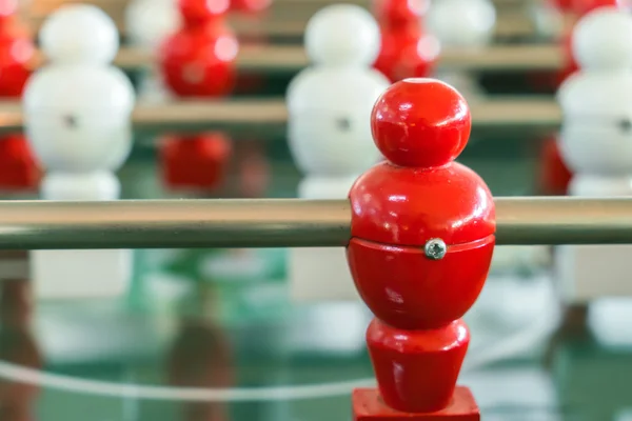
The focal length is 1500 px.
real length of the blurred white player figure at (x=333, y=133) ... 0.122 metres.
